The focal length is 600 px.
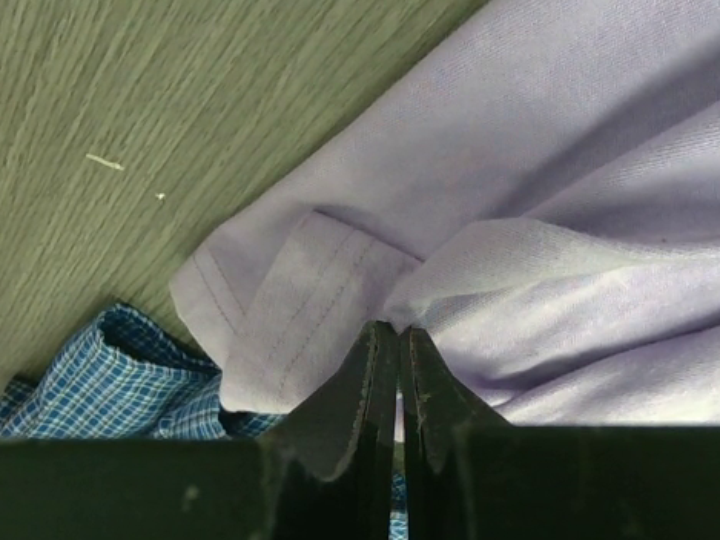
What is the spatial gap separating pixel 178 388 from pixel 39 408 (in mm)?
64

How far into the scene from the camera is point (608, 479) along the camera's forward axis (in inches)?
1.24

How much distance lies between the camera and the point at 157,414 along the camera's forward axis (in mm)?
256

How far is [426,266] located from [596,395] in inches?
3.23

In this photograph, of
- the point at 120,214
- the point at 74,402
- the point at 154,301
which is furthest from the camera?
the point at 74,402

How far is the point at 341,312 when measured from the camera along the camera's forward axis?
0.17 metres

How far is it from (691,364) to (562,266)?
0.06 m

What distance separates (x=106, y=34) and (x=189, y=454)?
14.5 cm

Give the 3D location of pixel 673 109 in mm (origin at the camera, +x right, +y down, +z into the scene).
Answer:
(69, -35, 126)

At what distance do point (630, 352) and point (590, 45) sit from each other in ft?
0.34

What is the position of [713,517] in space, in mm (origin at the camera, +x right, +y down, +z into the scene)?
(18, 13, 30)

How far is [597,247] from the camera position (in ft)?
0.46

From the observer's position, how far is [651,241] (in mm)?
145

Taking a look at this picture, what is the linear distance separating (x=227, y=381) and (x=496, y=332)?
0.09m

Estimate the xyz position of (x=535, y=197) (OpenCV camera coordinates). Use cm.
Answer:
(4.5, -1.9, 15.1)

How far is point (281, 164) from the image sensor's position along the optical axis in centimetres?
16.9

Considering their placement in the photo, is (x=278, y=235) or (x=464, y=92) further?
(x=278, y=235)

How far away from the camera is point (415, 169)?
15.5 centimetres

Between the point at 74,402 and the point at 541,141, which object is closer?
the point at 541,141

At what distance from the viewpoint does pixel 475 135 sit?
14.4cm

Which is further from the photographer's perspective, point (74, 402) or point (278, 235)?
point (74, 402)

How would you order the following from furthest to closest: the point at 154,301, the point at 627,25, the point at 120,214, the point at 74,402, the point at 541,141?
the point at 74,402
the point at 154,301
the point at 120,214
the point at 541,141
the point at 627,25

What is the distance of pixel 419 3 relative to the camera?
128mm
